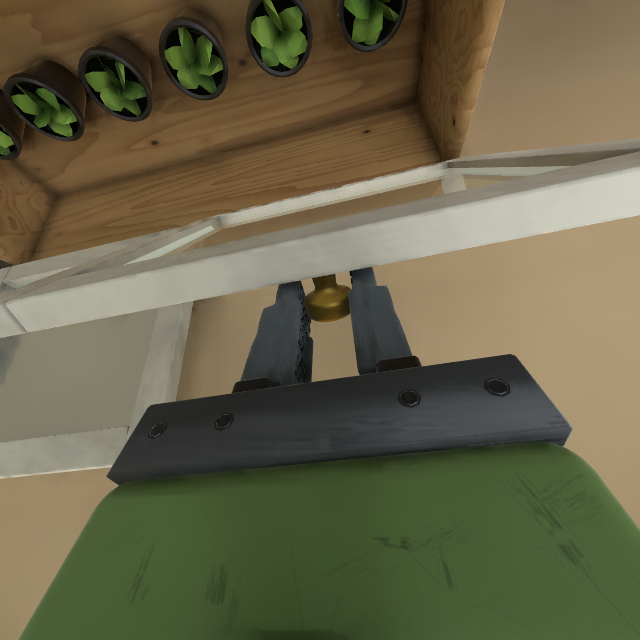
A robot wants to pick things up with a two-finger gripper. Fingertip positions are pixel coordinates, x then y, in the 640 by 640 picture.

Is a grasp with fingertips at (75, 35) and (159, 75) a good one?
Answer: Yes

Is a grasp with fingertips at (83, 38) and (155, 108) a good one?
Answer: Yes

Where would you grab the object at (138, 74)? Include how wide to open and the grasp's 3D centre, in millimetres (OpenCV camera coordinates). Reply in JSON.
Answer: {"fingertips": [[78, 46], [157, 104]], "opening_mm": 90, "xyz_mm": [-269, -327, 373]}

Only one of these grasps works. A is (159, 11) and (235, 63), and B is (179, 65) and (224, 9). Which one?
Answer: A

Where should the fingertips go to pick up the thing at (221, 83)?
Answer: [[157, 29], [232, 75]]

